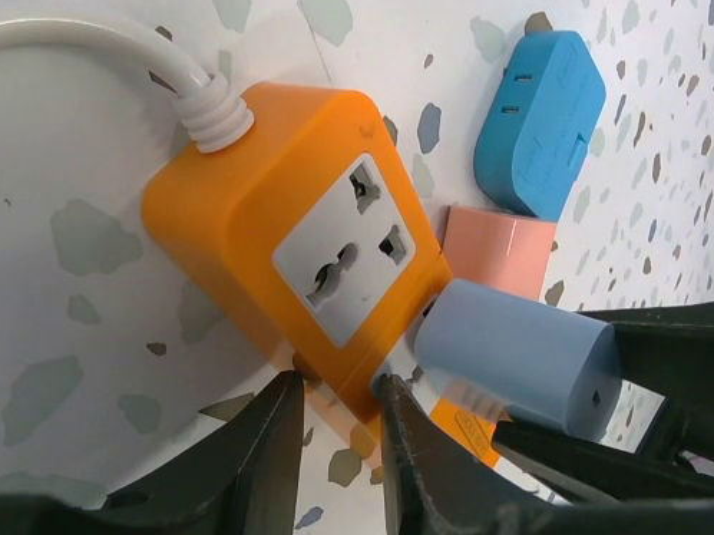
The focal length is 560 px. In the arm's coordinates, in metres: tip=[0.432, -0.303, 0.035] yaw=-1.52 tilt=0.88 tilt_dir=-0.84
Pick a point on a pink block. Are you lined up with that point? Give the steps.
Pink block: pixel (493, 248)
Spot straight below the gripper: (339, 380)
Offset right in the image ≈ 0.069 m
Offset up in the image ≈ 0.024 m
Image right, in the arm's axes = (cos(yaw), sin(yaw)) = (cos(-1.52), sin(-1.52)) = (0.051, -0.999)
Image up, in the arm's axes = (-sin(yaw), cos(yaw)) = (0.999, 0.051)
Move = offset right * image right + offset up * image up = 0.069 * (0.051, -0.999) + 0.024 * (0.999, 0.051) = (0.027, -0.068) m
Goal = tip + move = (0.432, -0.303) + (0.027, -0.068) = (0.459, -0.371) m
Distance to move = sqrt(0.027^2 + (-0.068)^2) = 0.073 m
Lined up (within 0.02 m)? 0.073 >= 0.02, so no
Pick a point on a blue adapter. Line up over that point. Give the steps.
Blue adapter: pixel (544, 112)
Spot straight below the gripper: (339, 380)
Offset right in the image ≈ 0.105 m
Offset up in the image ≈ 0.067 m
Image right, in the arm's axes = (cos(yaw), sin(yaw)) = (cos(-1.52), sin(-1.52)) = (0.051, -0.999)
Image up, in the arm's axes = (-sin(yaw), cos(yaw)) = (0.999, 0.051)
Move = offset right * image right + offset up * image up = 0.105 * (0.051, -0.999) + 0.067 * (0.999, 0.051) = (0.072, -0.101) m
Goal = tip + move = (0.432, -0.303) + (0.072, -0.101) = (0.504, -0.404) m
Distance to move = sqrt(0.072^2 + (-0.101)^2) = 0.124 m
Lined up already (within 0.02 m)? 0.124 >= 0.02, so no
